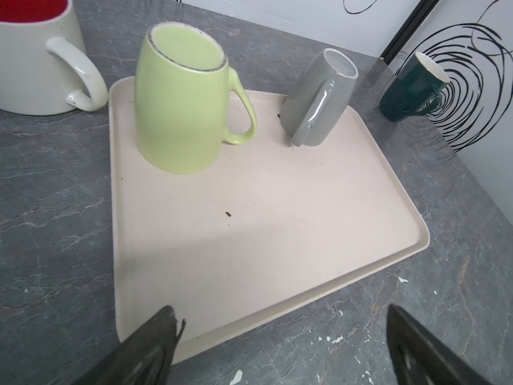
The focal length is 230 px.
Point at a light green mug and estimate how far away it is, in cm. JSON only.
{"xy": [185, 76], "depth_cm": 16.3}
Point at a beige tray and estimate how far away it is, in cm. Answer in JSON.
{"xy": [326, 220], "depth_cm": 28.2}
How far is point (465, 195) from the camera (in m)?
0.474
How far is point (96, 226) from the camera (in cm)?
18.1
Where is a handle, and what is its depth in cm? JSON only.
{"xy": [58, 47], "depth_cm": 16.9}
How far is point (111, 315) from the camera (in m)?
0.159
